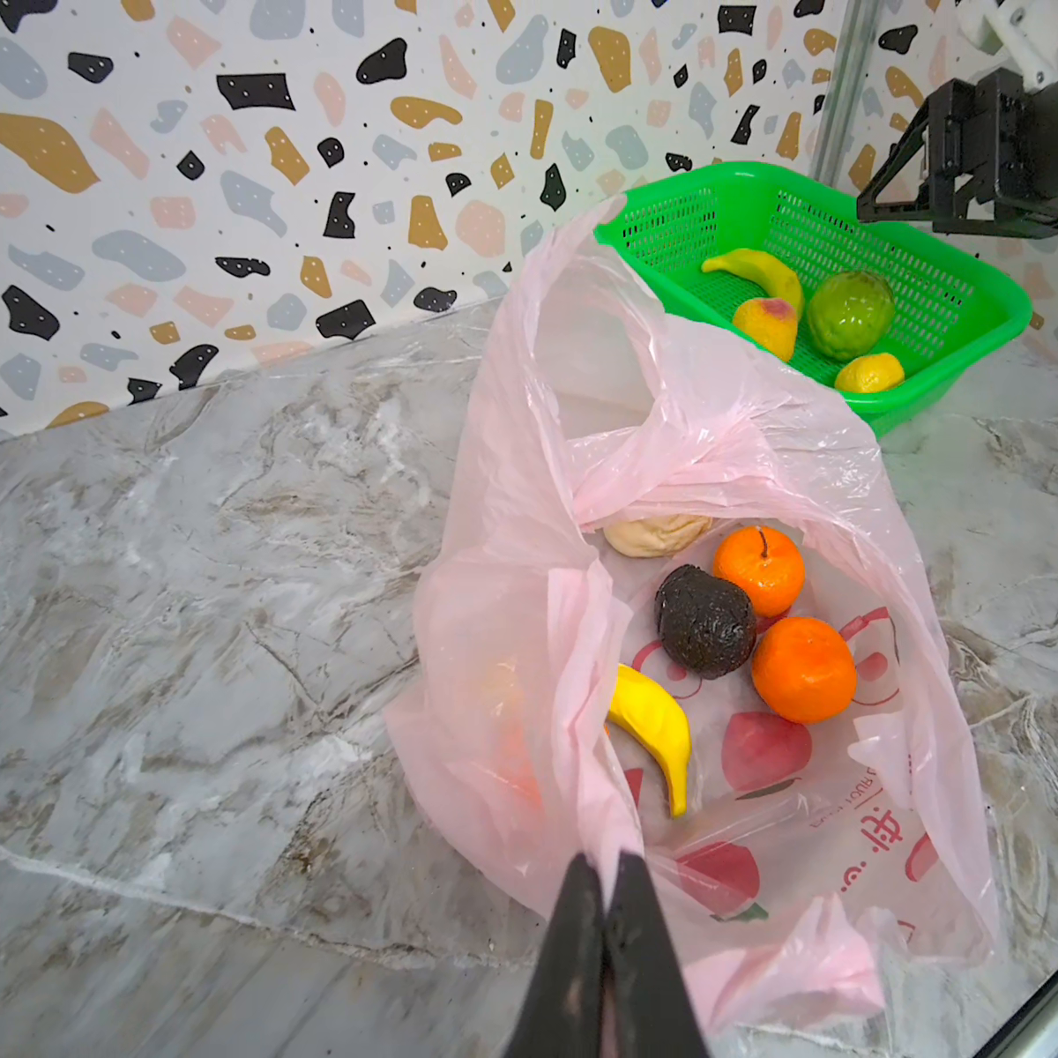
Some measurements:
is the dark avocado closer to the camera than the bag at (653, 424) or farther? one word please
Options: closer | farther

farther

Is the width of the dark avocado larger than 0.1 m?
Options: No | Yes

No

The bag at (653, 424) doesn't move, so does the yellow banana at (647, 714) have to travel farther from the camera or closer to the camera to get to it?
Options: closer | farther

closer

Toward the bag at (653, 424) in the image: is the dark avocado moved up or down?
Options: up | down

up

Hey, in this wrist-cam shot, is the yellow banana down or up from the bag at (653, 424)?
Options: up | down

down

Move the dark avocado, not the camera: which way, horizontally, gets it centred in the image?
Options: right | left

left

